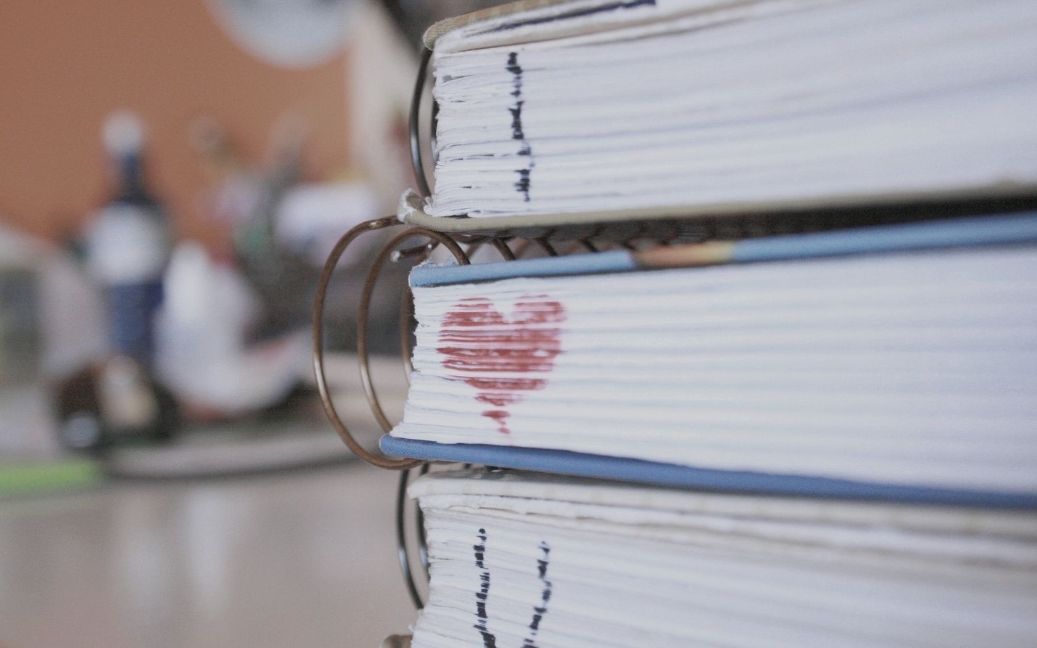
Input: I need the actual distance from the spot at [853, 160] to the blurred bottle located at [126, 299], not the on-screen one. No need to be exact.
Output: about 676 mm
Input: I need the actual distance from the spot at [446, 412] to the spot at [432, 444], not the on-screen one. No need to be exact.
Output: about 7 mm
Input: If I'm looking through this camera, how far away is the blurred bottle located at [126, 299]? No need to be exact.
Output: about 777 mm
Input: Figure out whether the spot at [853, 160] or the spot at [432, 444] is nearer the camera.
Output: the spot at [853, 160]
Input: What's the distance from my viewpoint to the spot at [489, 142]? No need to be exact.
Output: about 225 mm
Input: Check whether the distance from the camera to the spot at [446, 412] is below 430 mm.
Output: yes
